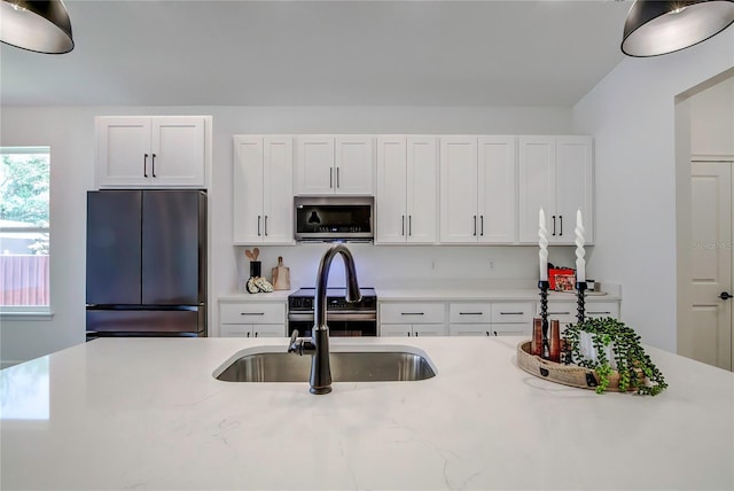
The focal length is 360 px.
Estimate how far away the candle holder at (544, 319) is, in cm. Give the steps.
Endpoints: (543, 280), (544, 359)
True size ~ 25.2 cm
Apparent size = sqrt((544 - 543)**2 + (359 - 280)**2) = 79 px
Distance = focal length * true size / apparent size = 360 * 25.2 / 79 = 114.8 cm
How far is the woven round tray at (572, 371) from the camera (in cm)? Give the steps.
Endpoints: (516, 354), (619, 390)
True size ~ 30.1 cm
Apparent size = sqrt((619 - 516)**2 + (390 - 354)**2) = 109 px
Distance = focal length * true size / apparent size = 360 * 30.1 / 109 = 99.4 cm
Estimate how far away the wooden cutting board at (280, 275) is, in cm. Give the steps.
Endpoints: (281, 256), (280, 290)
True size ~ 34.5 cm
Apparent size = sqrt((281 - 280)**2 + (290 - 256)**2) = 34 px
Distance = focal length * true size / apparent size = 360 * 34.5 / 34 = 365.3 cm
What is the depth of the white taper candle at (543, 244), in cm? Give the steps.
Endpoints: (542, 208), (543, 281)
True size ~ 24.0 cm
Apparent size = sqrt((543 - 542)**2 + (281 - 208)**2) = 73 px
Distance = focal length * true size / apparent size = 360 * 24.0 / 73 = 118.4 cm
